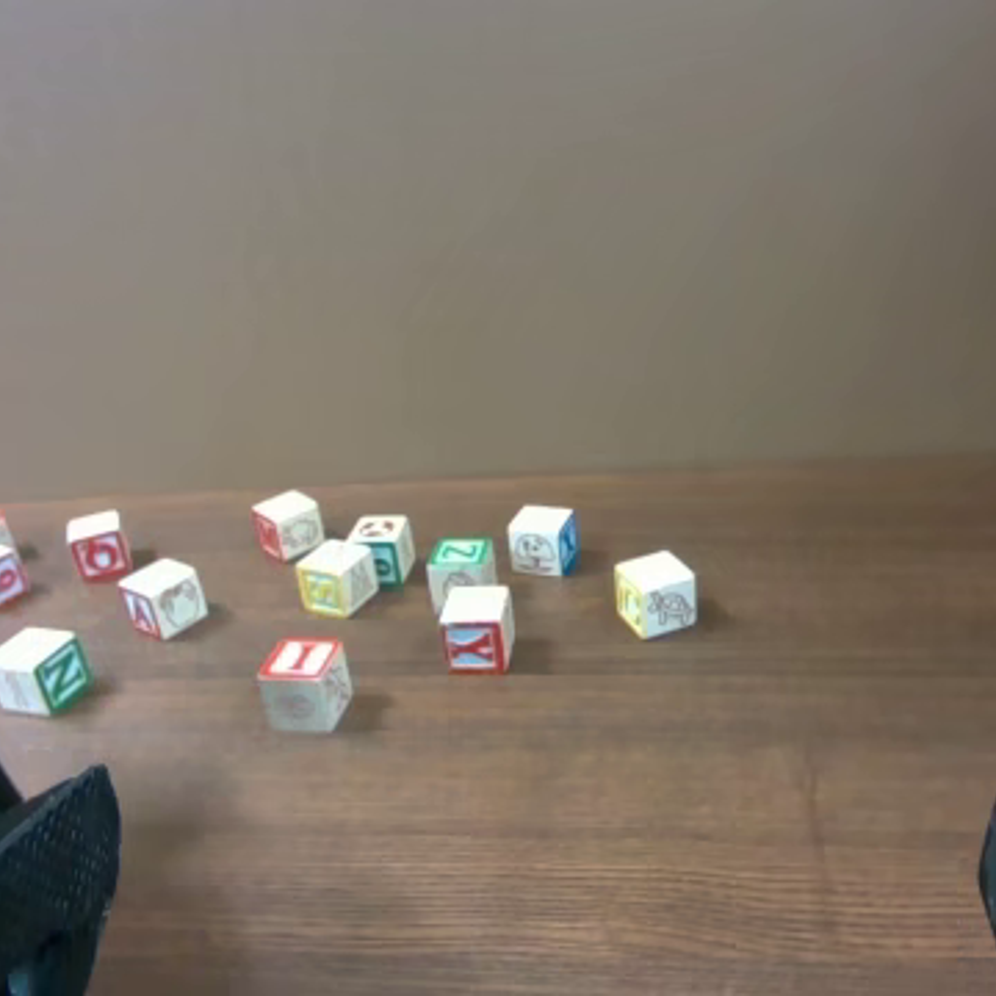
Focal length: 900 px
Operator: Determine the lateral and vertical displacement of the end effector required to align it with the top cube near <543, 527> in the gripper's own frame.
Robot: left by 0.6 cm, down by 15.3 cm
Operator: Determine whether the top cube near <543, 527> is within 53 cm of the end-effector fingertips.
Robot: yep
